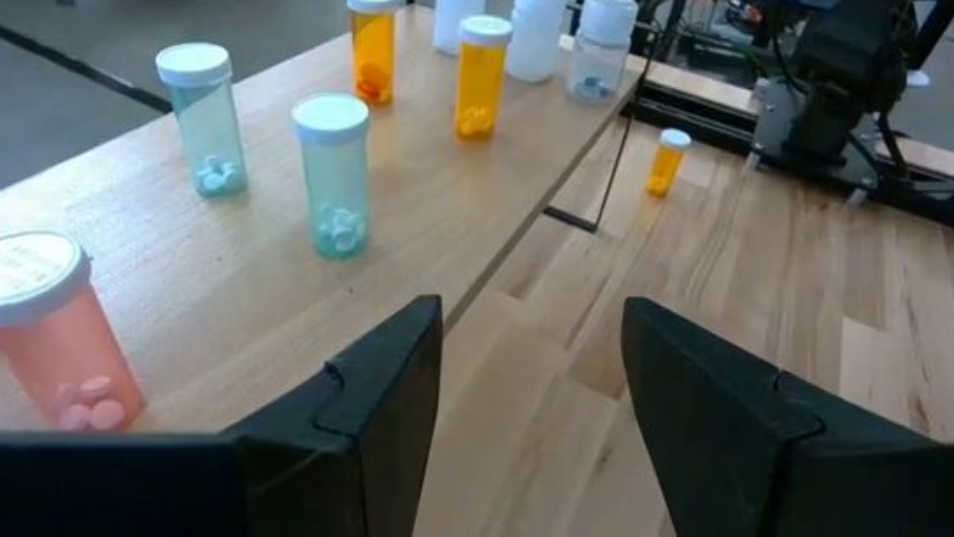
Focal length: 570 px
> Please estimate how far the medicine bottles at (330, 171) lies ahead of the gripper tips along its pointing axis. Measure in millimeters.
Looking down the gripper's axis, the fingertips are behind the medicine bottles at (330, 171) by 103 mm.
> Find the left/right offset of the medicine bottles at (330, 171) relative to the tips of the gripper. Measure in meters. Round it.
Compared with the fingertips, the medicine bottles at (330, 171) sits off to the side by 0.07 m left.
